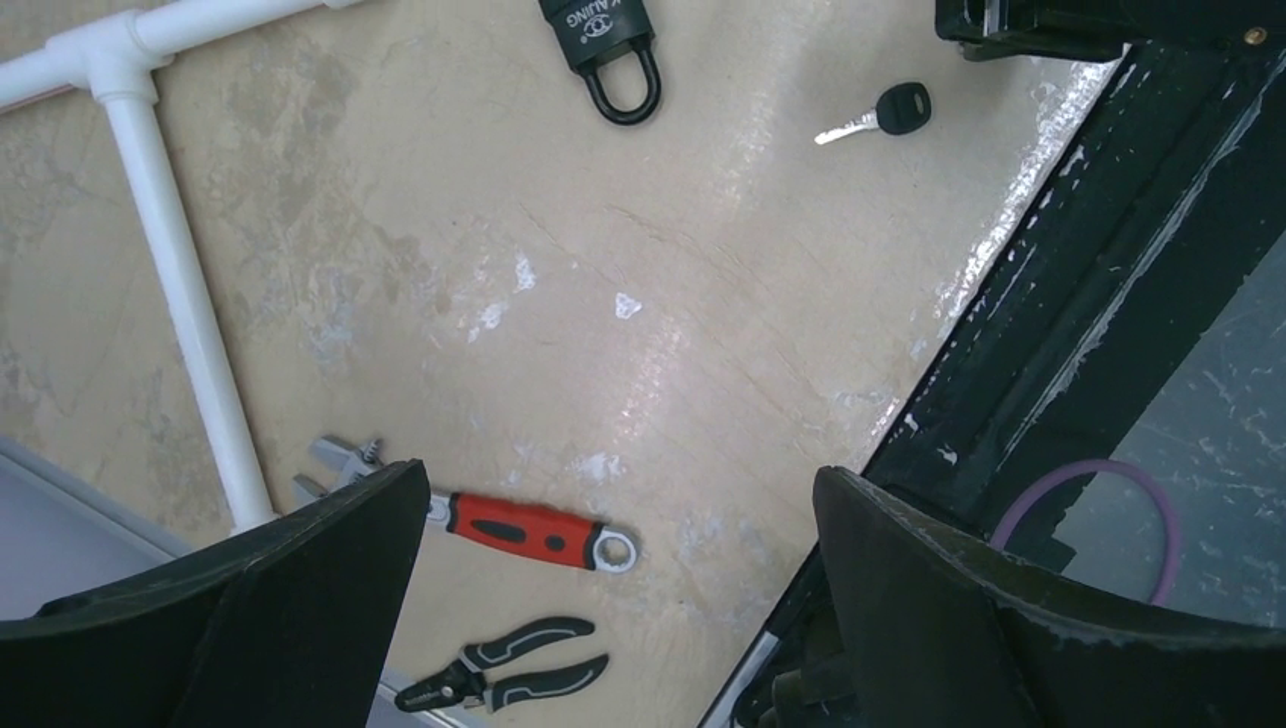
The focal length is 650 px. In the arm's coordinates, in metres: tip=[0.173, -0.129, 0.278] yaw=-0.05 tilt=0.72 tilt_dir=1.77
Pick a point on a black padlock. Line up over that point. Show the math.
Black padlock: pixel (613, 38)
Where the gripper would land: (725, 345)
Offset right in the image ≈ -0.064 m
Offset up in the image ≈ 0.173 m
Image right, in the arm's axes = (cos(yaw), sin(yaw)) = (cos(-0.05), sin(-0.05)) = (0.999, -0.050)
Image up, in the arm's axes = (-sin(yaw), cos(yaw)) = (0.050, 0.999)
Move = offset right × image right + offset up × image up = -0.064 × (0.999, -0.050) + 0.173 × (0.050, 0.999) = (-0.055, 0.176) m
Target = tip + move = (0.173, -0.129) + (-0.055, 0.176) = (0.118, 0.047) m
Distance to move = √((-0.055)² + 0.176²) = 0.184 m
Already lined up (within 0.02 m)? 0.184 ≥ 0.02, so no
